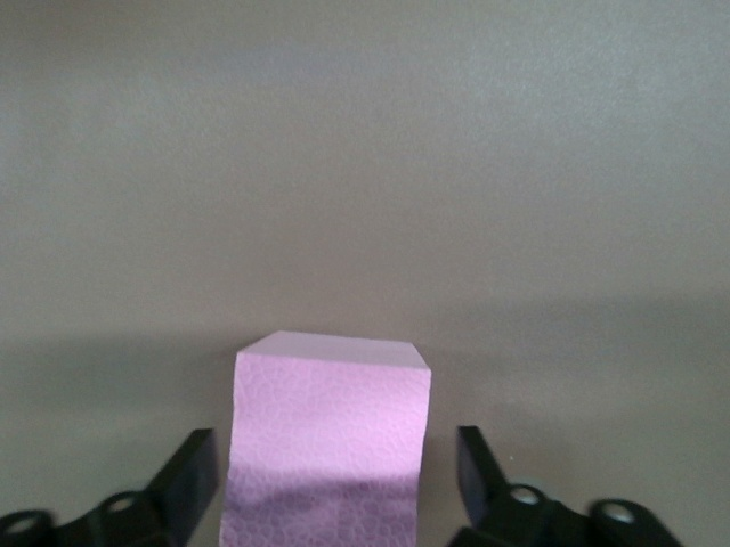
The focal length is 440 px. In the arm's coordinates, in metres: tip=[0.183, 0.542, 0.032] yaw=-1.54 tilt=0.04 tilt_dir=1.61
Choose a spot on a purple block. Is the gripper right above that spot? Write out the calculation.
Purple block: at (331, 409)
Going straight down, the gripper lands at: (338, 435)
Error right in the image: about 0.001 m
Error up in the image: about 0.021 m
Image right, in the arm's axes = (cos(yaw), sin(yaw)) = (cos(-1.54), sin(-1.54)) = (0.031, -1.000)
Image up, in the arm's axes = (-sin(yaw), cos(yaw)) = (1.000, 0.031)
Move = error right * image right + error up * image up = 0.001 * (0.031, -1.000) + 0.021 * (1.000, 0.031) = (0.021, 0.000) m
Goal = tip + move = (0.183, 0.542) + (0.021, 0.000) = (0.204, 0.542) m
Distance to move = sqrt(0.021^2 + 0.000^2) = 0.021 m
Lined up (within 0.02 m)? 0.021 >= 0.02, so no
